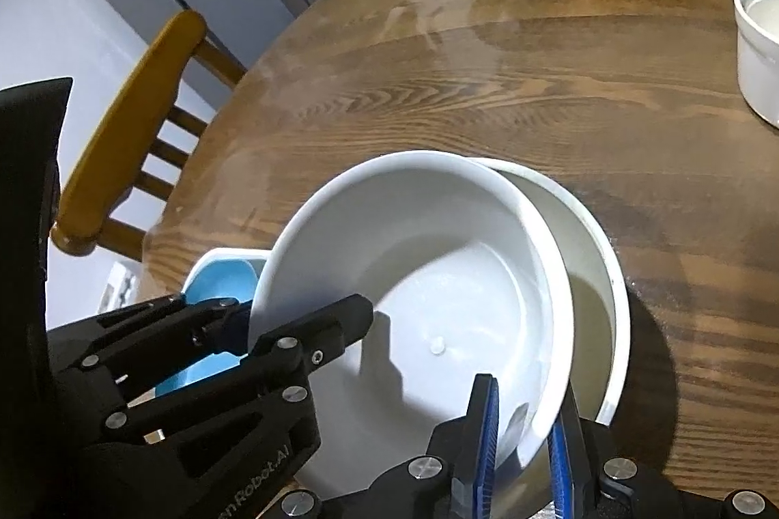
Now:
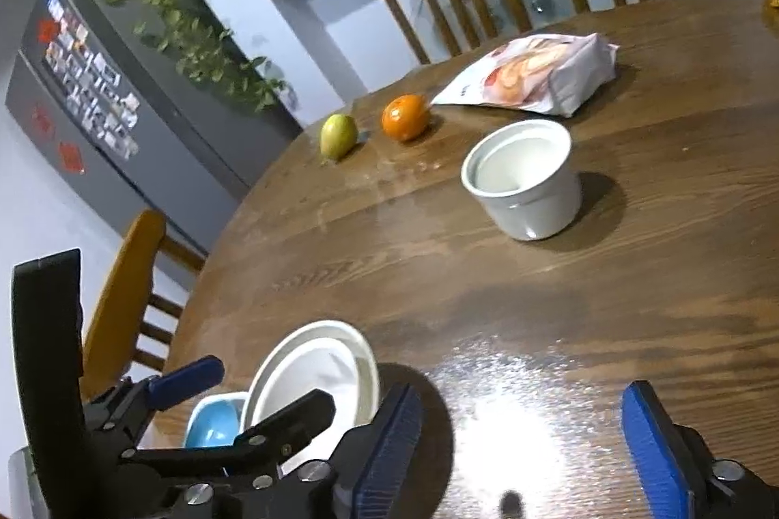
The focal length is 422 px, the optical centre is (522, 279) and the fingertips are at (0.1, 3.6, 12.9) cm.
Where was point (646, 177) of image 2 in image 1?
out of view
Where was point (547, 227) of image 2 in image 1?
out of view
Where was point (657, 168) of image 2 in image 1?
out of view
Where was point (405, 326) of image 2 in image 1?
[582, 190]
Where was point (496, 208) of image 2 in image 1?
[766, 66]
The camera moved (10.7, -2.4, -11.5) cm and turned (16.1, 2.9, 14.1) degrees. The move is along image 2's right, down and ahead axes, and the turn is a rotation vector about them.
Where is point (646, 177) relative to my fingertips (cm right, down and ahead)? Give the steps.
In image 1: out of view, so can't triangulate
Depth by eye ≈ 32.2 cm
Right of the camera ≈ 10.0 cm
Down from the camera ≈ -8.3 cm
Offset = (right, down, depth) − fingertips = (10.0, -8.3, 32.2) − (0.1, 3.6, 12.9) = (9.9, -11.9, 19.3) cm
Between the fingers? no
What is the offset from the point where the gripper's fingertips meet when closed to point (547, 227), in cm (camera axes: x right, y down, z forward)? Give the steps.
In image 1: out of view, so can't triangulate
Depth by eye ≈ 30.6 cm
Right of the camera ≈ 1.9 cm
Down from the camera ≈ -3.9 cm
Offset = (right, down, depth) − fingertips = (1.9, -3.9, 30.6) − (0.1, 3.6, 12.9) = (1.8, -7.5, 17.7) cm
Between the fingers? no
